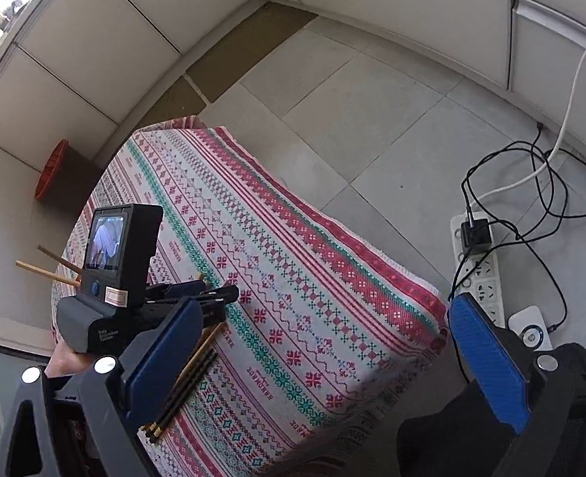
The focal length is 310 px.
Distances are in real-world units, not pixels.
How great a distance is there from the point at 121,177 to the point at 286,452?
0.559 meters

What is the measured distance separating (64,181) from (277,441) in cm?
111.3

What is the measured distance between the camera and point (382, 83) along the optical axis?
2.148 ft

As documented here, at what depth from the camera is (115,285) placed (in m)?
0.191

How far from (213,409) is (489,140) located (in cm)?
63.9

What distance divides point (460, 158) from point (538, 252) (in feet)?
0.771

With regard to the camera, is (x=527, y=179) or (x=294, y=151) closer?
(x=527, y=179)

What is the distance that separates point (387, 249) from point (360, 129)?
28.2 cm

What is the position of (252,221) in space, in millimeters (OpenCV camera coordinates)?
(-46, -19, 353)

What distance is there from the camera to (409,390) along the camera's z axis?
0.453 metres

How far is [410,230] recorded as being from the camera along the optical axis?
526 millimetres

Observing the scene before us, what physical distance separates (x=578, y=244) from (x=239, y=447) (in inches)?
23.13

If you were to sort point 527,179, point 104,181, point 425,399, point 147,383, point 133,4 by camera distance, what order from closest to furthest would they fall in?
point 147,383, point 527,179, point 425,399, point 104,181, point 133,4

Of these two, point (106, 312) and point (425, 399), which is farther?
point (425, 399)

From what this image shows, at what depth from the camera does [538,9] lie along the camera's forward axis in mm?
219

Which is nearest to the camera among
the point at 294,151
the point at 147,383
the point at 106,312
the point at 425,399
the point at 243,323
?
the point at 147,383

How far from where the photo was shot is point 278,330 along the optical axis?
29.8 cm

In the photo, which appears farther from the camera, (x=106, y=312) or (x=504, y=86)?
(x=504, y=86)

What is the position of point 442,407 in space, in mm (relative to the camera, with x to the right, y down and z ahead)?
(237, 288, 417)

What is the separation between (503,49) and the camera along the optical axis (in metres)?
0.343

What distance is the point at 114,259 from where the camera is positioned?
201 millimetres

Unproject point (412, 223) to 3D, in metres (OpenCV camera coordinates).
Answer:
(0.215, -0.025, 0.528)

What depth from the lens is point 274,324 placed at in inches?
11.92
